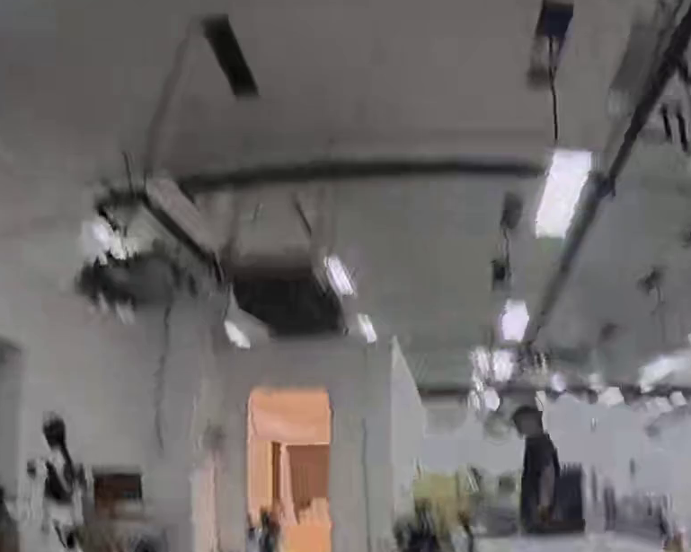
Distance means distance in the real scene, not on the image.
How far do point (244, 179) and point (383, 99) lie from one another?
199.3cm

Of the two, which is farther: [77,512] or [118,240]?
[118,240]

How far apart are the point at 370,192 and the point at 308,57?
2734 mm

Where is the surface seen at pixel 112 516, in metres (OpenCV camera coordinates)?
(-2.599, 2.221, 4.767)

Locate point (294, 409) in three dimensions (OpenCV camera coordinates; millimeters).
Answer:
(-738, 1776, 6944)

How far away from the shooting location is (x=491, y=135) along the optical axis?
20.500 ft

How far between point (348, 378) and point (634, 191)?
4931 millimetres

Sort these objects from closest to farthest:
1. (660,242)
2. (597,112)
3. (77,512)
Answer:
(77,512) → (597,112) → (660,242)

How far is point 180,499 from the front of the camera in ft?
18.795

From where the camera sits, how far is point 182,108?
20.342 ft

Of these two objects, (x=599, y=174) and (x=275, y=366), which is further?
(x=275, y=366)

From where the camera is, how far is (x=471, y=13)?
4667mm

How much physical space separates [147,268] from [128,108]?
210.9cm

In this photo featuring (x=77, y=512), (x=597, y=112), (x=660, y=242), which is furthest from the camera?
(x=660, y=242)

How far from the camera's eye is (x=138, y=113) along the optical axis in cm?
624.9

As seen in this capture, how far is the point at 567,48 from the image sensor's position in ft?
15.799

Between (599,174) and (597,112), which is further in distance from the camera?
(597,112)

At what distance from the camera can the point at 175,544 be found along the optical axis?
5.489 m

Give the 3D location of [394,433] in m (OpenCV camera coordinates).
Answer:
(0.601, 2.041, 6.495)

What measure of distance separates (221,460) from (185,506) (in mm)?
899

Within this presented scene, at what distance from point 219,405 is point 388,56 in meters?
4.669

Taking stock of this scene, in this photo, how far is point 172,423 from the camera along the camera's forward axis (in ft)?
20.191

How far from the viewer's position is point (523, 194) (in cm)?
740.4
